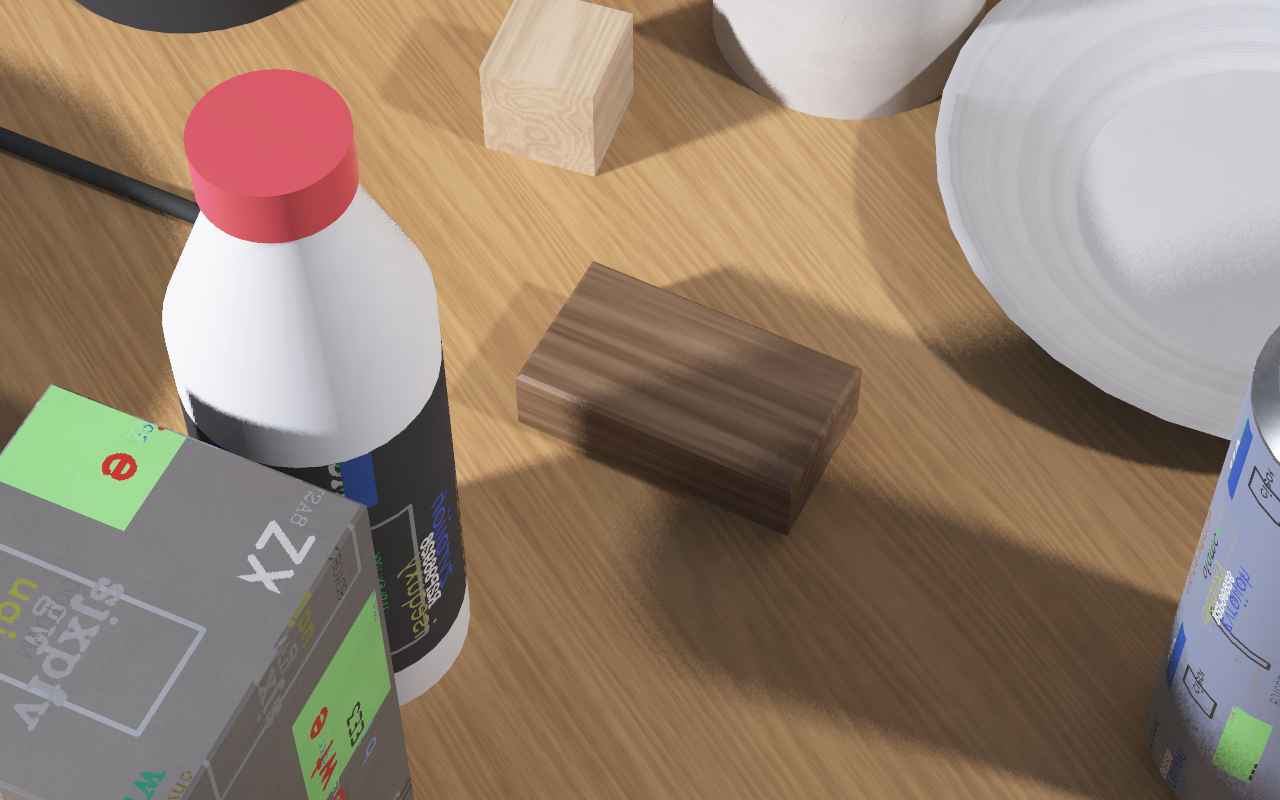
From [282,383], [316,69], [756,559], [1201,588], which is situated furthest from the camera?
[316,69]

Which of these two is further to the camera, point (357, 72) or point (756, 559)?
point (357, 72)

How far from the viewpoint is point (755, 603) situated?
0.606 m

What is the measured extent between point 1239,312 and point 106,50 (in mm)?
305

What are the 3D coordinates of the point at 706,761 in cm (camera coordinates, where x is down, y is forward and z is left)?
(8.0, 58.2, -1.5)

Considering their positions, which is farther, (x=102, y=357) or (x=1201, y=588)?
(x=102, y=357)

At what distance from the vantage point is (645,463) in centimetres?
62.0

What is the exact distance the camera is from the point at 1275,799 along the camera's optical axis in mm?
550

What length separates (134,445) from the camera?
0.481m

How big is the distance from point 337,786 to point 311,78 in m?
0.140

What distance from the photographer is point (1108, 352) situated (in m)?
0.627

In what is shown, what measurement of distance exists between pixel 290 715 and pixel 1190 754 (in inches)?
7.79

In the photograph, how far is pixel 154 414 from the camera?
0.637 m

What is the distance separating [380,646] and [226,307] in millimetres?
75

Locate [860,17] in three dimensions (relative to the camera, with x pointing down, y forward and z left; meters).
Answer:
(-0.096, 0.660, -0.055)

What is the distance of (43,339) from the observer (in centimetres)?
65.0

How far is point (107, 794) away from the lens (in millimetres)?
440
